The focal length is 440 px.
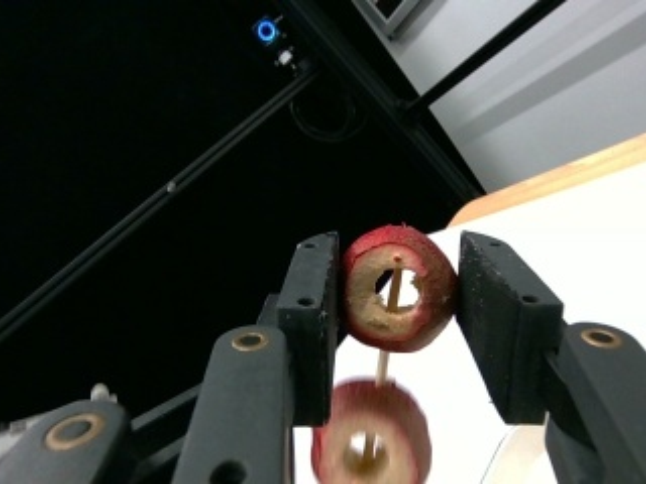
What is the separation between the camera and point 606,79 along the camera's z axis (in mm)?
1306

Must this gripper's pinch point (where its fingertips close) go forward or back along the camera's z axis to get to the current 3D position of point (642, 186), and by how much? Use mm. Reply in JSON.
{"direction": "forward", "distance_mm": 207}

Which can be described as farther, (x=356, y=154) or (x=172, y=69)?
(x=356, y=154)

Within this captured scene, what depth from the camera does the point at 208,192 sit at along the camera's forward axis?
129.7cm

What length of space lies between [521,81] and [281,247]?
100.3cm

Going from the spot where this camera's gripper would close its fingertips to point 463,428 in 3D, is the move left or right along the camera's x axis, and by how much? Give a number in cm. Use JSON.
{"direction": "right", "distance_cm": 7.1}

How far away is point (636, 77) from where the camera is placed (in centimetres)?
125.4

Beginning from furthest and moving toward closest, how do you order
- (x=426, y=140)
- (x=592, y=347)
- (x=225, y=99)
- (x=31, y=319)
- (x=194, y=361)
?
(x=426, y=140)
(x=225, y=99)
(x=194, y=361)
(x=31, y=319)
(x=592, y=347)

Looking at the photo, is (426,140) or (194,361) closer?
(194,361)

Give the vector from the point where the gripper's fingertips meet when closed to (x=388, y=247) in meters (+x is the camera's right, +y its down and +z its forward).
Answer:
(-0.006, -0.005, -0.022)

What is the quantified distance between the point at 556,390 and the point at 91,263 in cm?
122.4

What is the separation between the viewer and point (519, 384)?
0.235ft

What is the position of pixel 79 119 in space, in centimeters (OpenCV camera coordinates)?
(-62.4, -31.5, 118.4)

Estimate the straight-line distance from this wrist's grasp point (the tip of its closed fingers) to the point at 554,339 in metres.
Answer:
0.048

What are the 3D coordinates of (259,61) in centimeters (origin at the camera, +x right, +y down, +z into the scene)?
(-20.1, -57.9, 142.4)

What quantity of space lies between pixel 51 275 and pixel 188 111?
56.3 cm

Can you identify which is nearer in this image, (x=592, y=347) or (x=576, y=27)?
(x=592, y=347)

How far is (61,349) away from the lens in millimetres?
1098

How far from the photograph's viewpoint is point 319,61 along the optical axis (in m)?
1.439

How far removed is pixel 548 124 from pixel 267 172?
996 millimetres

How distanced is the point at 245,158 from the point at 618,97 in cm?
119.6

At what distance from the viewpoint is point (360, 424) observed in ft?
0.358

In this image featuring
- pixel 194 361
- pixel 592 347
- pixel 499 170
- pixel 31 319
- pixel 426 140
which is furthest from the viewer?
pixel 499 170

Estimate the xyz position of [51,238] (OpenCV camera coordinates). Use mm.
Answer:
(-654, -7, 1120)

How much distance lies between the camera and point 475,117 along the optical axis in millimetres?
1646

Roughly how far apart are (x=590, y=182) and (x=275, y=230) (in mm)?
1062

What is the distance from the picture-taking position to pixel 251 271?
1321 millimetres
